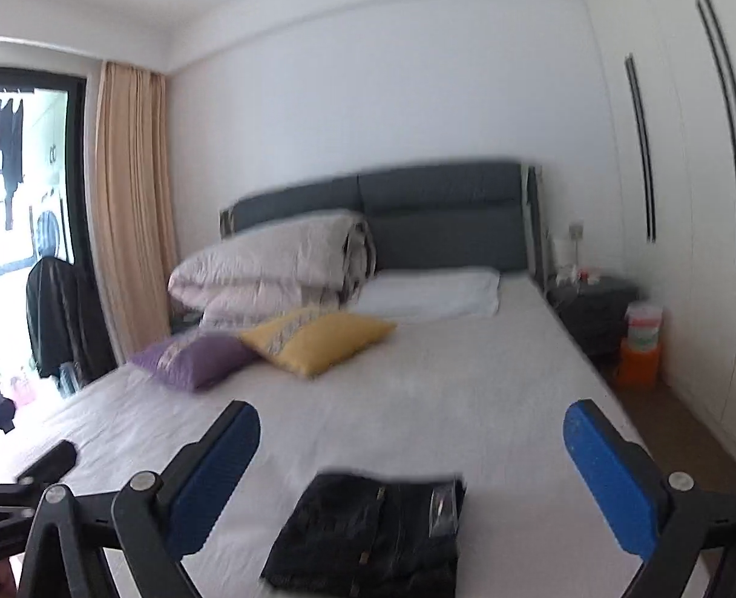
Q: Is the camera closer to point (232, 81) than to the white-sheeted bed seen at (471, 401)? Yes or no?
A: no
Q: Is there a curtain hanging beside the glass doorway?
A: Yes, a peach-beige curtain hangs beside the doorway.
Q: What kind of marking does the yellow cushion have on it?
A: The yellow cushion has a pale decorative patterned band across it.
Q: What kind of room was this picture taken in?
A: It was taken in a bedroom with pale walls and white wardrobes.
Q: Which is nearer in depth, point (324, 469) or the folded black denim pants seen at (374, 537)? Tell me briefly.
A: Going with the folded black denim pants seen at (374, 537).
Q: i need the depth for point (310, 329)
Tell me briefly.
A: 1.19 meters from the camera.
